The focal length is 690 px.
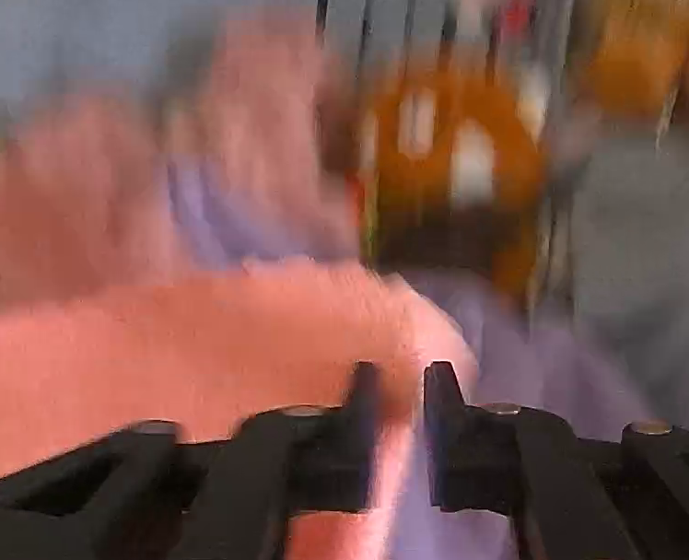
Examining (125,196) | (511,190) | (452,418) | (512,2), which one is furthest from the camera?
(512,2)

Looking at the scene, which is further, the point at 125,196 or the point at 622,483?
the point at 125,196

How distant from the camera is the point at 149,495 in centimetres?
7.6

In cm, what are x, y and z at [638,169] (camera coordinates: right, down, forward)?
(22.1, -8.2, 47.8)

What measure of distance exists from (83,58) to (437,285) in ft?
1.328

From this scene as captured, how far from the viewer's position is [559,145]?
1.704ft

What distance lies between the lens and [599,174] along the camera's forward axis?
0.493 m

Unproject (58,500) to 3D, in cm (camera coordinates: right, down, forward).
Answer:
(-3.5, 2.7, 7.6)

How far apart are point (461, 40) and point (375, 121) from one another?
148 mm

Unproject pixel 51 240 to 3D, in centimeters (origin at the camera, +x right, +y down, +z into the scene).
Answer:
(-15.6, -1.8, 34.0)

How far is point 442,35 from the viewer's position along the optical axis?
58.1 cm

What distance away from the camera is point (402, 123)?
1.583 feet

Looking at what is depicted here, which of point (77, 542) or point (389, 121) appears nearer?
point (77, 542)

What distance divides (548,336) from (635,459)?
0.292m

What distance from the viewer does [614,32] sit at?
1.702ft

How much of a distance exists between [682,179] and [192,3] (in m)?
0.435

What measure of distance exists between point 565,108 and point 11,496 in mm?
572

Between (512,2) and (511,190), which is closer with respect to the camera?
(511,190)

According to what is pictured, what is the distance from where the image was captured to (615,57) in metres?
0.523

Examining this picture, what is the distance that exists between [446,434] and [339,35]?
0.538 metres

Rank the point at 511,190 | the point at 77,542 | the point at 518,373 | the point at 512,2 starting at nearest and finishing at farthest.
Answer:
1. the point at 77,542
2. the point at 518,373
3. the point at 511,190
4. the point at 512,2

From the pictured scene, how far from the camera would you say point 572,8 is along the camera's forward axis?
0.557 metres

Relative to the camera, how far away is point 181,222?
0.396 meters
